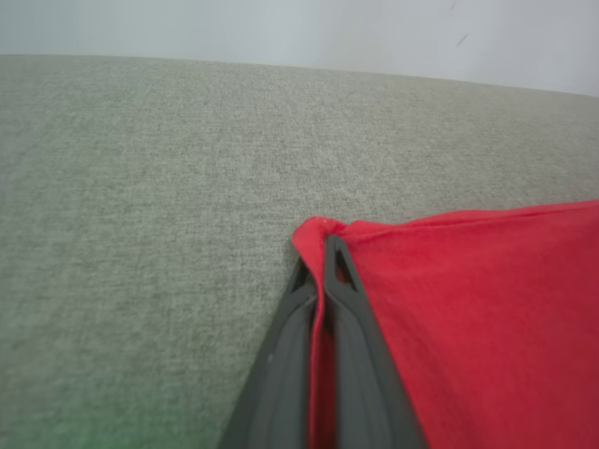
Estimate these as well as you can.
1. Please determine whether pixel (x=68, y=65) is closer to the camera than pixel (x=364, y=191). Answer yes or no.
No.
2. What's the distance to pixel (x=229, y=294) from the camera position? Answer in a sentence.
I'd estimate 0.087m.
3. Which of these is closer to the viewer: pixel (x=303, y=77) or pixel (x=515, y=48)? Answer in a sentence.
Pixel (x=303, y=77) is closer to the camera.
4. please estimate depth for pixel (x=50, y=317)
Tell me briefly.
Looks like 0.080m.
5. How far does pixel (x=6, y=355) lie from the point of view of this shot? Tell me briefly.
Close to 0.073m.
